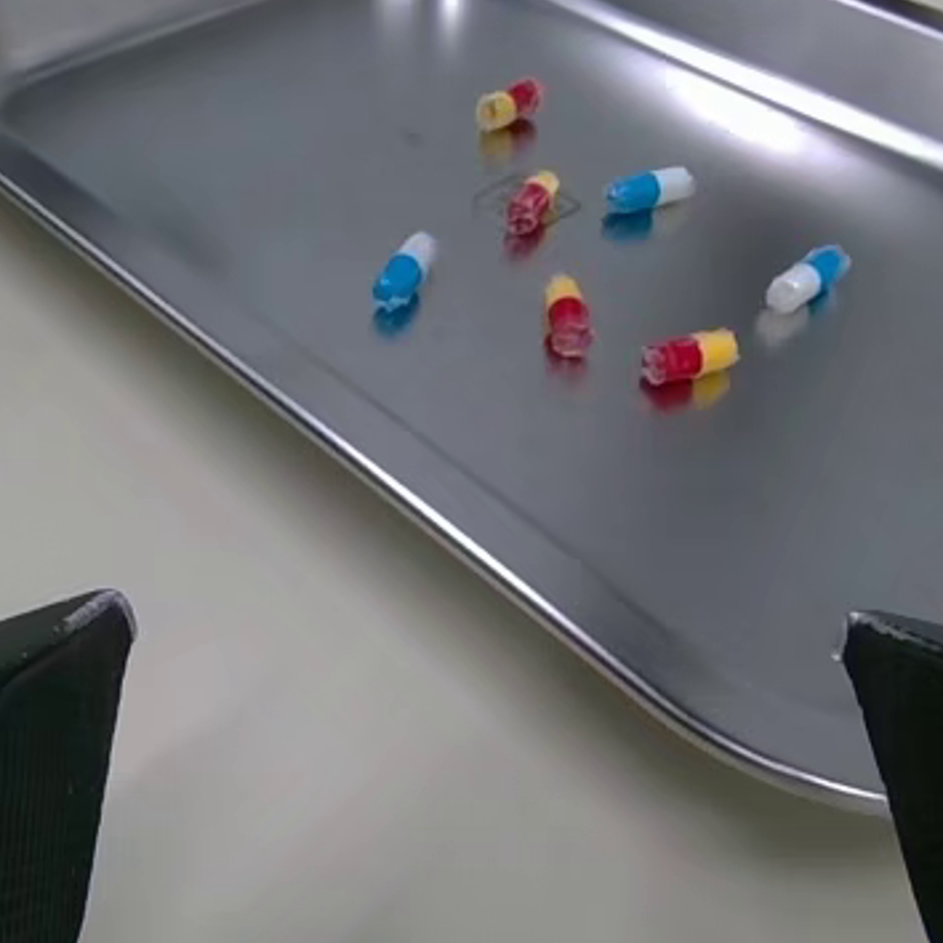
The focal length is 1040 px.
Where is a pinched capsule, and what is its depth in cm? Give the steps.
Pixel: (691, 358)
Endpoints: (643, 366), (737, 347)
Apparent size = sqrt((737 - 643)**2 + (366 - 347)**2) = 96 px
Actual size ~ 1.9 cm
Depth = focal length * actual size / apparent size = 1040 * 1.9 / 96 = 20.6 cm
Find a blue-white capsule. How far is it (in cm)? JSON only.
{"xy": [637, 193], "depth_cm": 23.4}
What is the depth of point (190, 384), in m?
0.20
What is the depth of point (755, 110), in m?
0.27
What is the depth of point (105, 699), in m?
0.10
